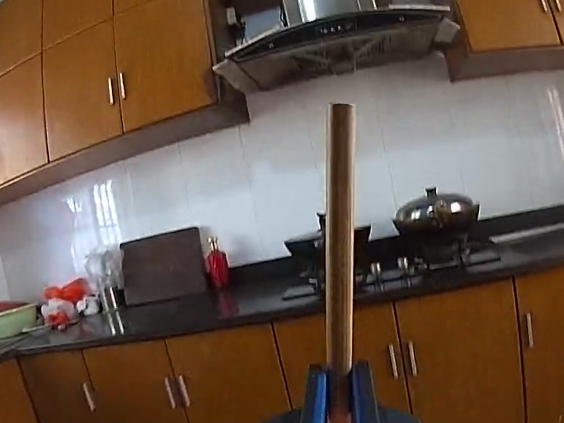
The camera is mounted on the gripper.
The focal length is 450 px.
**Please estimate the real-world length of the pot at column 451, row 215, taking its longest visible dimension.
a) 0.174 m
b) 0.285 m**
b

